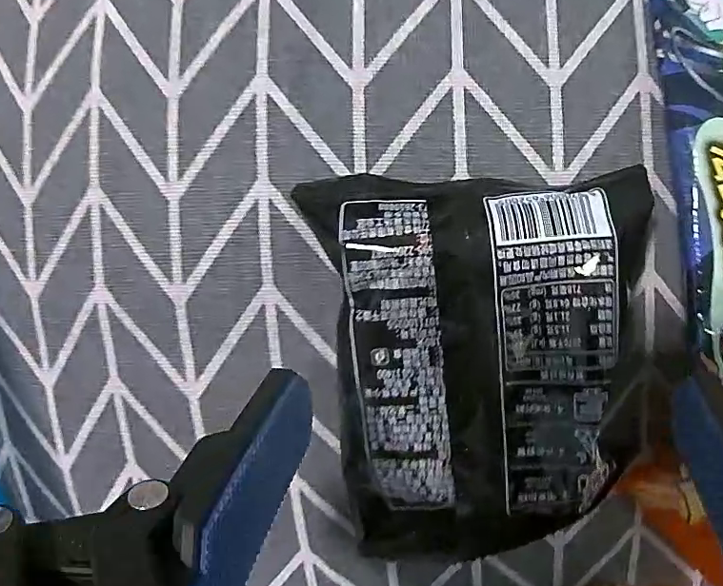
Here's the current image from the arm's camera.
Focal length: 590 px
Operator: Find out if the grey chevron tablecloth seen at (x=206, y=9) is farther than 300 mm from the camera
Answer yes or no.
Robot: No
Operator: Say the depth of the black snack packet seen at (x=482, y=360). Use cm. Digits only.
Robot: 13.4
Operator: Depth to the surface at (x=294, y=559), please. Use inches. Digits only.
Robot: 7.0
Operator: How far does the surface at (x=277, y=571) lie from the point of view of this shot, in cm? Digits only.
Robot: 17.9
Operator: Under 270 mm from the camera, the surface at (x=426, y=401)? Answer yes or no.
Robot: Yes
